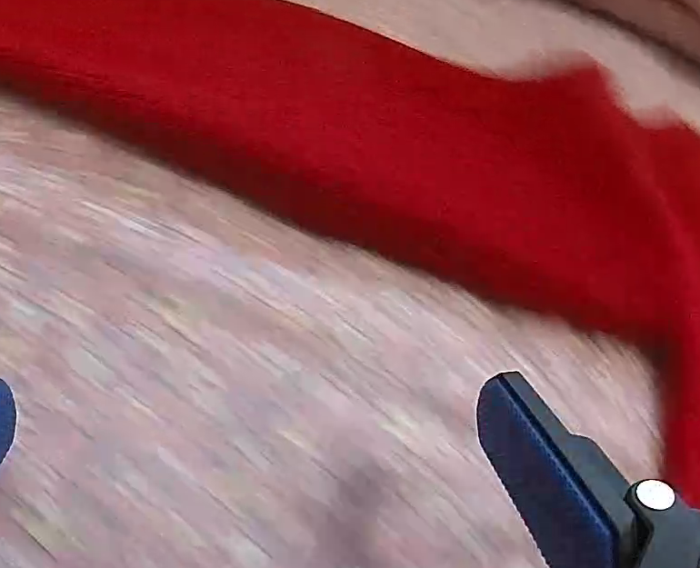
Input: The point at x=346, y=305 from the sleeve at x=246, y=88, distance?
Output: 8.9 centimeters.
Input: I need the actual distance from the point at x=182, y=499 to the point at x=619, y=3, not the on-screen one.
Output: 43.2 centimeters.
Input: What's the depth to the point at x=182, y=499?
Output: 12.4 centimeters.
Input: Measure the straight-line distance from the point at x=109, y=547 to the point at x=304, y=255.
Output: 10.4 centimeters.
Input: The point at x=109, y=547 or the sleeve at x=246, y=88, which one's closer?
Output: The point at x=109, y=547.
